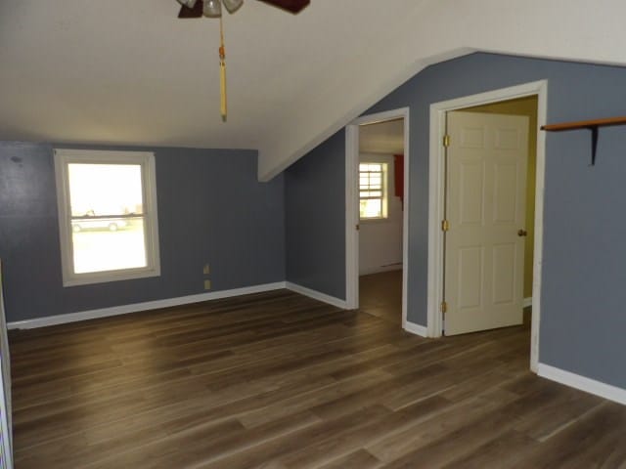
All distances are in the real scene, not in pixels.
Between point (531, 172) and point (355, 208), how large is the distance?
190cm

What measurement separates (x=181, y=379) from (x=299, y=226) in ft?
9.37

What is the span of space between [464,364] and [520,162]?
1.94 metres

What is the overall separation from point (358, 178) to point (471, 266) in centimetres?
152

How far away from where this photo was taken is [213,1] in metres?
2.48

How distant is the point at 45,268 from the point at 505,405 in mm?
4293

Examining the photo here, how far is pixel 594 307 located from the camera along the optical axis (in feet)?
9.37

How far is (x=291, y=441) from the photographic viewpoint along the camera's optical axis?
244 cm

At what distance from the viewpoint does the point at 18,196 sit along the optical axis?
4336mm

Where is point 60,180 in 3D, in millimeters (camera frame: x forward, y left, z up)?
(4523, 2529, 543)

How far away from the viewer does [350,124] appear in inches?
184

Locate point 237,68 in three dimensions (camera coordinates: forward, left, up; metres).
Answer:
(3.71, 0.62, 1.36)

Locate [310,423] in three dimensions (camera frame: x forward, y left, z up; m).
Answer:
(2.62, 0.01, -1.10)

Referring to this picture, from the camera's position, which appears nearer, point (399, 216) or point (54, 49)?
point (54, 49)

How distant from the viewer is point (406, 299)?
421cm

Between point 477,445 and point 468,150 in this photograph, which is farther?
point 468,150

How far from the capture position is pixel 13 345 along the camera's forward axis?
13.1 ft

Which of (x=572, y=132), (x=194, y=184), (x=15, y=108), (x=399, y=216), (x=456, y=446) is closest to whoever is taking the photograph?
(x=456, y=446)

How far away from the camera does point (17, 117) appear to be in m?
3.82

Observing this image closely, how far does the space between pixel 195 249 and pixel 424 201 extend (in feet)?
9.28

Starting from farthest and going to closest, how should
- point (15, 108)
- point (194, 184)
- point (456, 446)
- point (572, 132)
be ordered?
point (194, 184) → point (15, 108) → point (572, 132) → point (456, 446)

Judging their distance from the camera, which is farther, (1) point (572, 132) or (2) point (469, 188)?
(2) point (469, 188)

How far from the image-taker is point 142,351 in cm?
381
